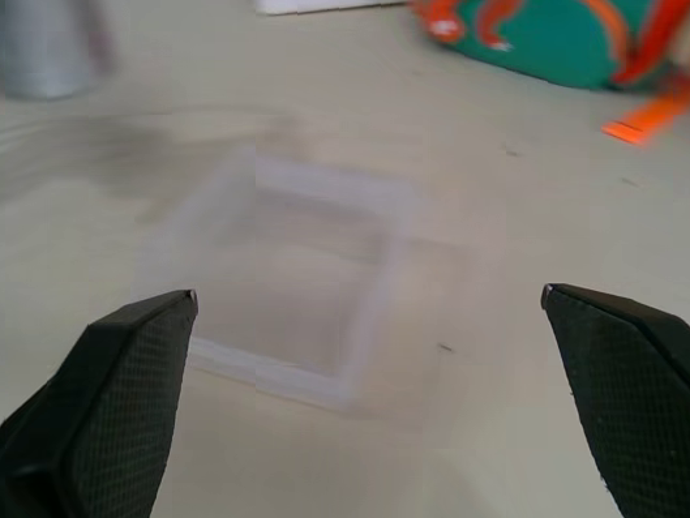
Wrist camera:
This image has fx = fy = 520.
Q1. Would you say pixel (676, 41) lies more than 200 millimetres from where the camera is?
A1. Yes.

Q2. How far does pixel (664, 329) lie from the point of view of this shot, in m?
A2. 0.075 metres.

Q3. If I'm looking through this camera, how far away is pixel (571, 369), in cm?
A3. 9.5 centimetres.

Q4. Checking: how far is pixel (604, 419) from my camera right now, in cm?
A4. 8.3 centimetres.

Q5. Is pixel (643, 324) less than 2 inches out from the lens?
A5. No.

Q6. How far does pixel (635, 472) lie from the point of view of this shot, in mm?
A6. 75 millimetres.

